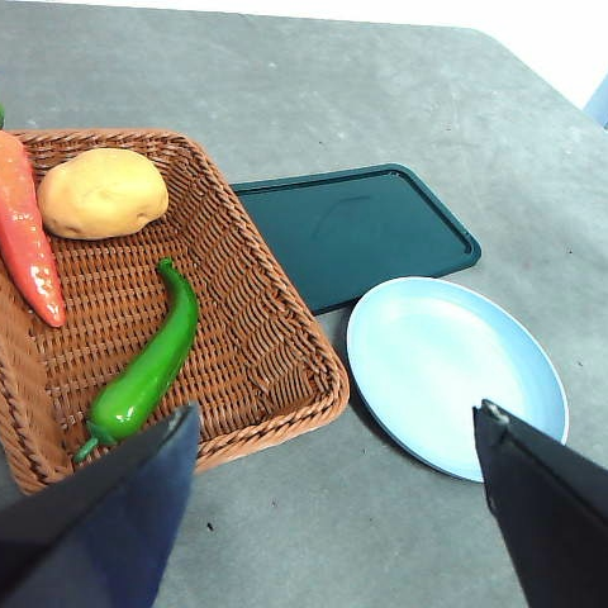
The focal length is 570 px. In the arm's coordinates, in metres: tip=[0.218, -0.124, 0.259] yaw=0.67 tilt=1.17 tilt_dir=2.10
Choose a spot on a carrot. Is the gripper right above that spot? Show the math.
Carrot: at (12, 217)
Spot straight below the gripper: below the picture
Offset right in the picture ≈ -0.168 m
Offset up in the picture ≈ 0.247 m
Picture right, in the arm's axes = (cos(yaw), sin(yaw)) = (cos(0.67), sin(0.67)) = (0.784, 0.621)
Picture up, in the arm's axes = (-sin(yaw), cos(yaw)) = (-0.621, 0.784)
Move = offset right · picture right + offset up · picture up = -0.168 · (0.784, 0.621) + 0.247 · (-0.621, 0.784) = (-0.285, 0.089) m
Target = tip + move = (0.218, -0.124) + (-0.285, 0.089) = (-0.067, -0.035) m
Distance to move = √((-0.285)² + 0.089²) = 0.299 m
Lined up (within 0.02 m)? 0.299 ≥ 0.02, so no
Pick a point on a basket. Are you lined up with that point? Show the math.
Basket: at (261, 329)
Spot straight below the gripper: below the picture
Offset right in the picture ≈ 0.007 m
Offset up in the picture ≈ 0.218 m
Picture right, in the arm's axes = (cos(yaw), sin(yaw)) = (cos(0.67), sin(0.67)) = (0.784, 0.621)
Picture up, in the arm's axes = (-sin(yaw), cos(yaw)) = (-0.621, 0.784)
Move = offset right · picture right + offset up · picture up = 0.007 · (0.784, 0.621) + 0.218 · (-0.621, 0.784) = (-0.130, 0.175) m
Target = tip + move = (0.218, -0.124) + (-0.130, 0.175) = (0.088, 0.051) m
Distance to move = √((-0.130)² + 0.175²) = 0.218 m
Lined up (within 0.02 m)? 0.218 ≥ 0.02, so no
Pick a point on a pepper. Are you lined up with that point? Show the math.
Pepper: at (148, 367)
Spot straight below the gripper: below the picture
Offset right in the picture ≈ -0.060 m
Offset up in the picture ≈ 0.162 m
Picture right, in the arm's axes = (cos(yaw), sin(yaw)) = (cos(0.67), sin(0.67)) = (0.784, 0.621)
Picture up, in the arm's axes = (-sin(yaw), cos(yaw)) = (-0.621, 0.784)
Move = offset right · picture right + offset up · picture up = -0.060 · (0.784, 0.621) + 0.162 · (-0.621, 0.784) = (-0.148, 0.090) m
Target = tip + move = (0.218, -0.124) + (-0.148, 0.090) = (0.070, -0.034) m
Distance to move = √((-0.148)² + 0.090²) = 0.173 m
Lined up (within 0.02 m)? 0.173 ≥ 0.02, so no
